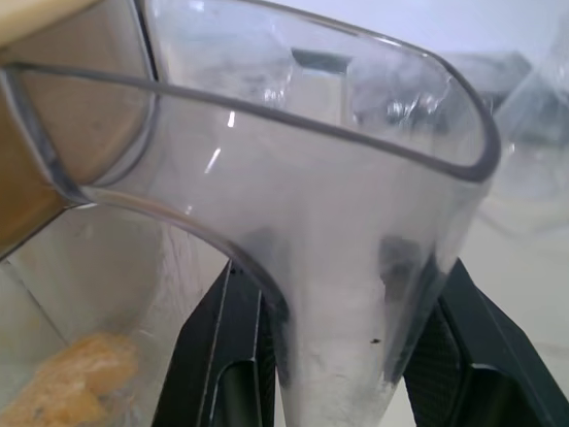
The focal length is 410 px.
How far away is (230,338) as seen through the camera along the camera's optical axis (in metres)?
0.063

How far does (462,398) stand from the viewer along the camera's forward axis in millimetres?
62

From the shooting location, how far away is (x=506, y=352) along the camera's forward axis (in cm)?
6.3

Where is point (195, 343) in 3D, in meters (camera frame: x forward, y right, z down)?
(0.062, -0.014, 0.020)

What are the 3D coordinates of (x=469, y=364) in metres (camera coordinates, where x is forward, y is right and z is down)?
(0.060, 0.027, 0.022)

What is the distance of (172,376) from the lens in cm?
5.8

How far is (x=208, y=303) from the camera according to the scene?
0.070 m

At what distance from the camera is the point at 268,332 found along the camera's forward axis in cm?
6.7

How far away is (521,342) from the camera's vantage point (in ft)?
0.217

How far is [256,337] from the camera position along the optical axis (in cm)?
6.3

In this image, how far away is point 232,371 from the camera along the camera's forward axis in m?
0.059
